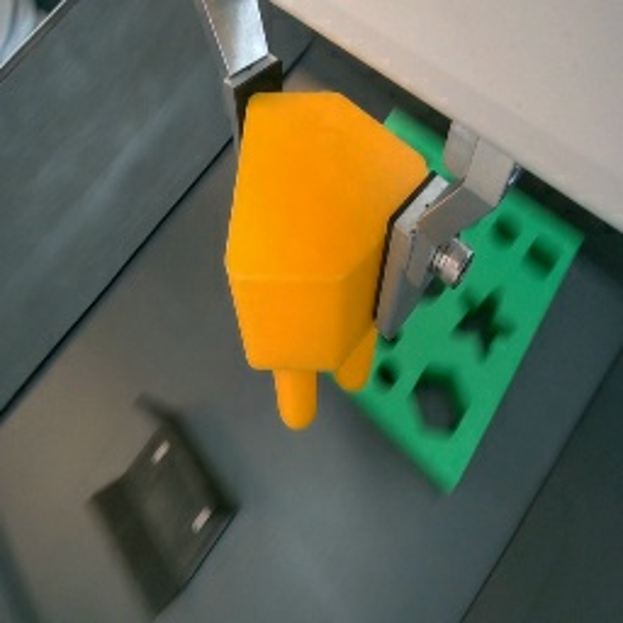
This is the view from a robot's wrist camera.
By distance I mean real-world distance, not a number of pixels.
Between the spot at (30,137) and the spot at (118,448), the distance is 30.0 centimeters.
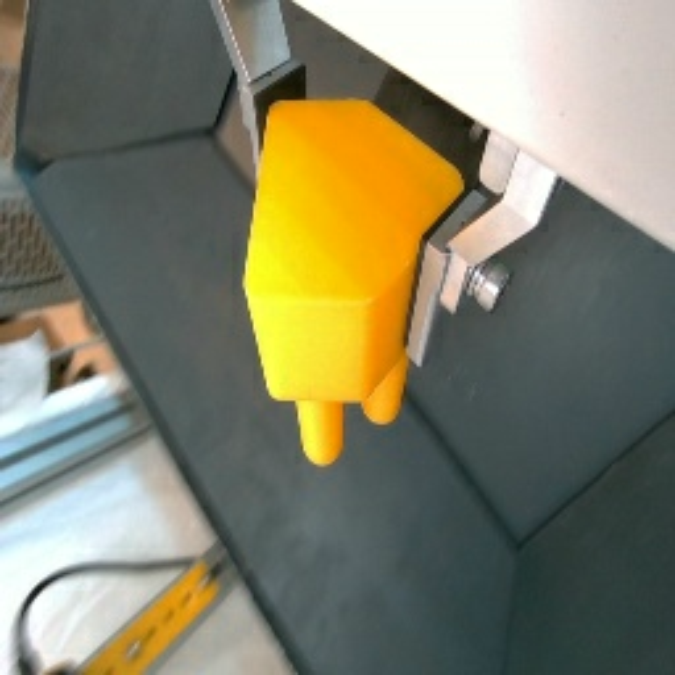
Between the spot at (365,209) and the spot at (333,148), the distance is 2.2 centimeters.
